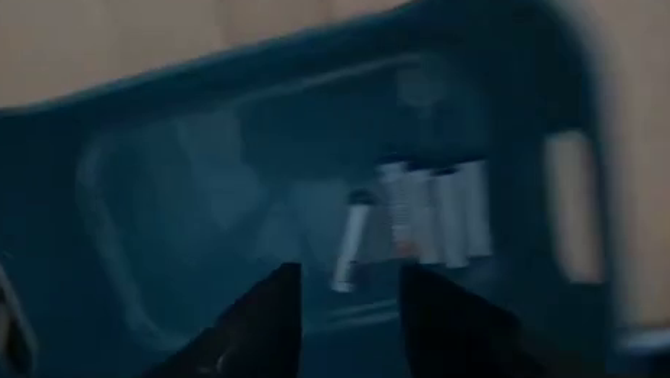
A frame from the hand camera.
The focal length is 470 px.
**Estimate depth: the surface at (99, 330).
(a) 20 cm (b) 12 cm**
a

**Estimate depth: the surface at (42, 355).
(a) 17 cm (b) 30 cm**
a

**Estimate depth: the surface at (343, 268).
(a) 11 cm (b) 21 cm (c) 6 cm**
b

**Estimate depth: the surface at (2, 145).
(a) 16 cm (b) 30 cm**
a

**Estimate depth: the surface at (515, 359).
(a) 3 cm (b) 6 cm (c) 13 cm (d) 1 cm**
b

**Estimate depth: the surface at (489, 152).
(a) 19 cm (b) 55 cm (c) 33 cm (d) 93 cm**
a

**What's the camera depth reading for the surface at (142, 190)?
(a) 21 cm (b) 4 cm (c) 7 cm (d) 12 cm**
a

